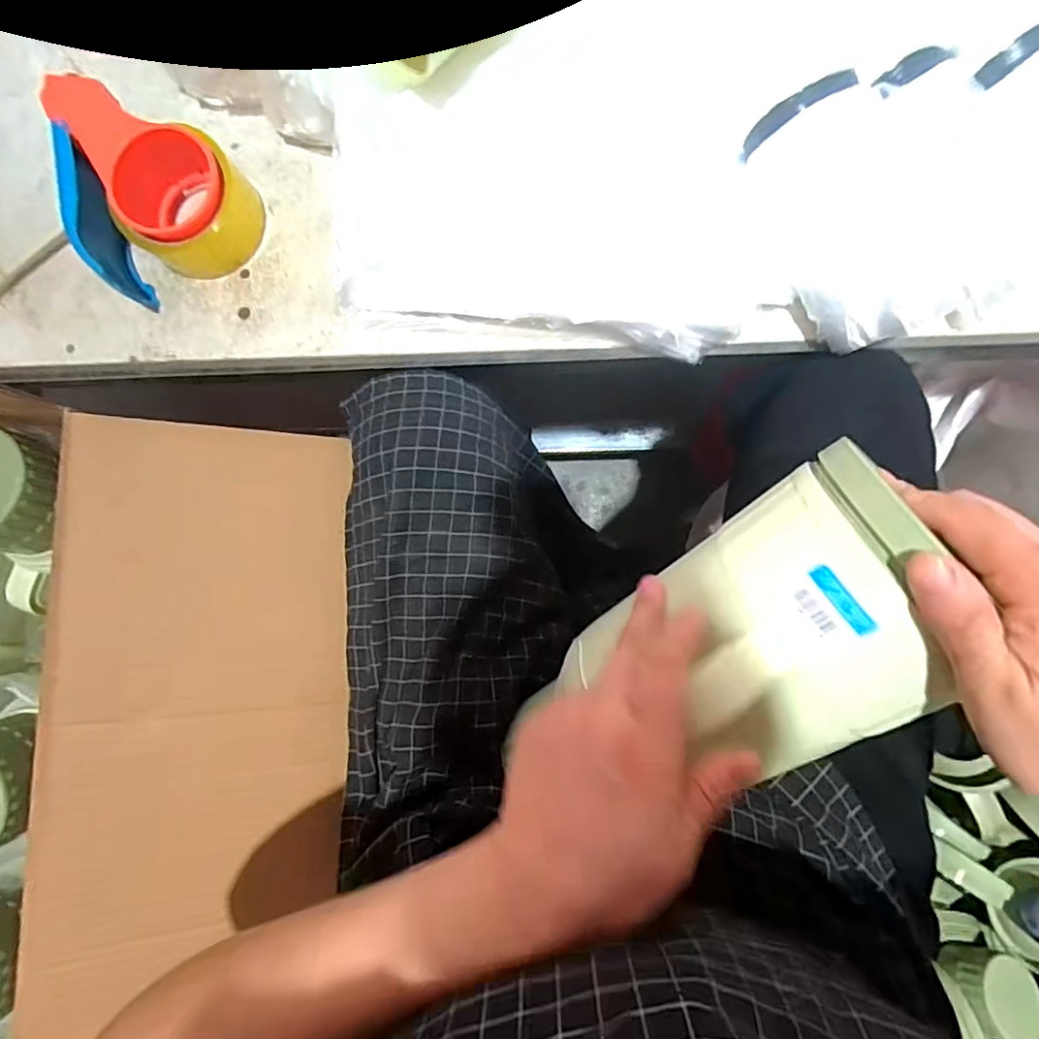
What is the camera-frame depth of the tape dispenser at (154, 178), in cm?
43.3
